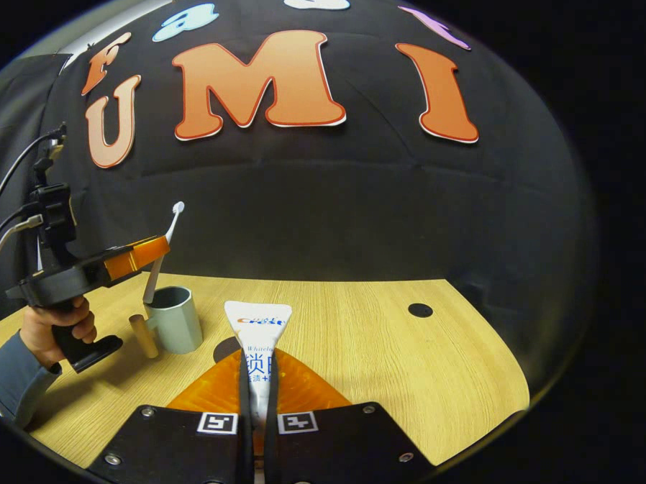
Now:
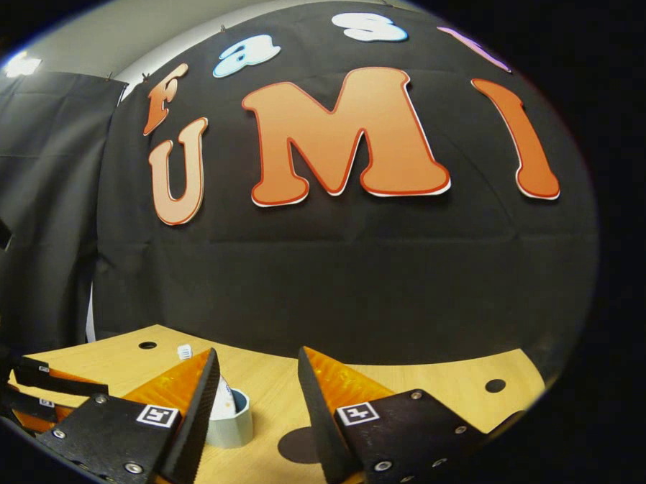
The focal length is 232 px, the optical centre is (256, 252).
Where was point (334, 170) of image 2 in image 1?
[244, 108]
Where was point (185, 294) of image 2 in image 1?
[123, 229]
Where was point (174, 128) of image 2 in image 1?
[110, 86]
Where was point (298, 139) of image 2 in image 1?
[216, 86]
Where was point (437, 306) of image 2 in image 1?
[340, 217]
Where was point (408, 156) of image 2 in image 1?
[309, 96]
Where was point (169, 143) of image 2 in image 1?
[105, 99]
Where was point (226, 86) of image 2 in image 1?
[162, 48]
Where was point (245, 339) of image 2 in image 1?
[178, 261]
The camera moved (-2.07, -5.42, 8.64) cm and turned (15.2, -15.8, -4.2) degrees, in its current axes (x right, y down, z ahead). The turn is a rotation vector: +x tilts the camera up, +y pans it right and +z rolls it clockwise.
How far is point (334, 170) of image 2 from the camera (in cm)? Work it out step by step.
Same point in image 1: (244, 108)
Lens distortion: too large to triangulate
Estimated depth ~ 34.7 cm
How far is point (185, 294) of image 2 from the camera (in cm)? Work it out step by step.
Same point in image 1: (123, 229)
Lens distortion: too large to triangulate
Estimated depth ~ 59.5 cm
